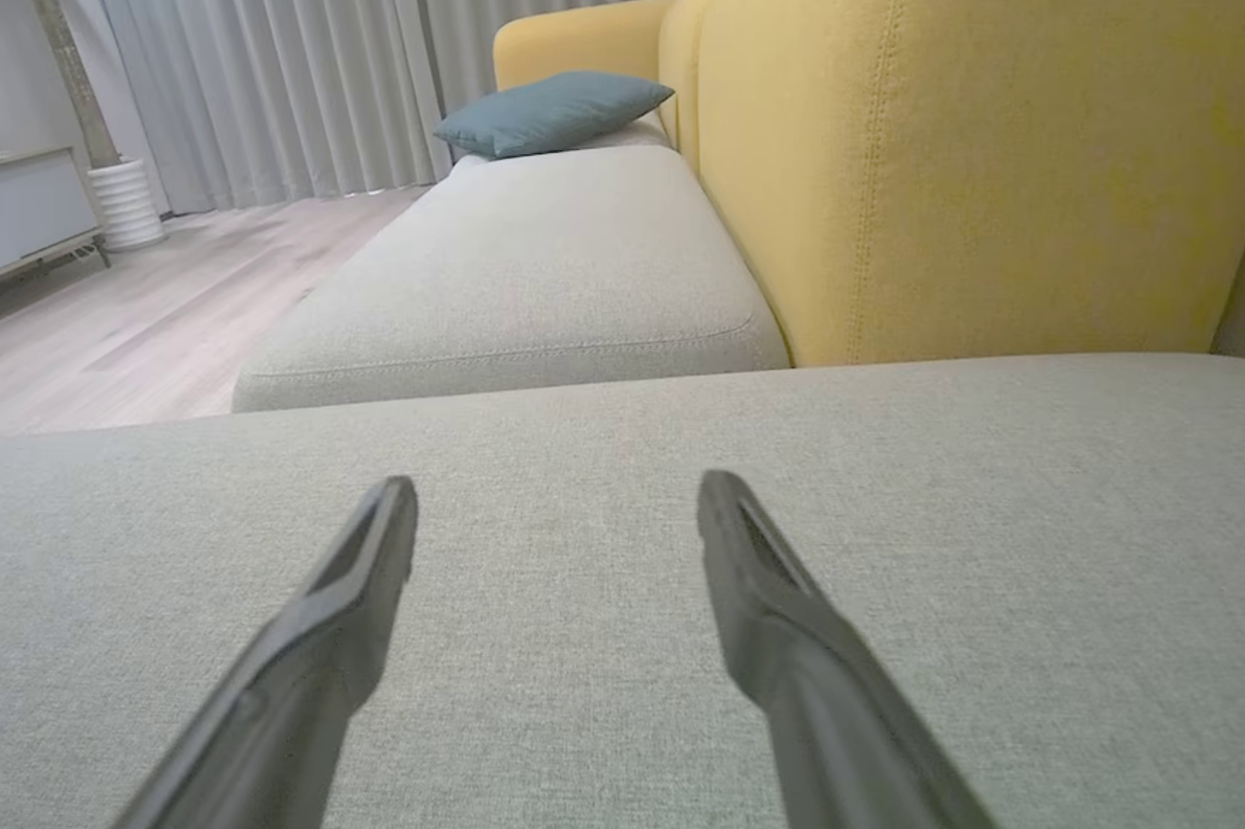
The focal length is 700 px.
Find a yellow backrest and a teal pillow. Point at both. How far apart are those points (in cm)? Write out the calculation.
Yellow backrest: pixel (996, 60), depth ≈ 45.4 cm
Teal pillow: pixel (555, 112), depth ≈ 164.9 cm
Offset across the image ≈ 59.5 cm
Depth offset = 164.9 - 45.4 = 119.5 cm
Total distance = √(offset across the image² + depth offset²) = √(59.5² + 119.5²) = 133.5 cm
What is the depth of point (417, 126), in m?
3.626
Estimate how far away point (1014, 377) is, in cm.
41.8
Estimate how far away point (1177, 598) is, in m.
0.247
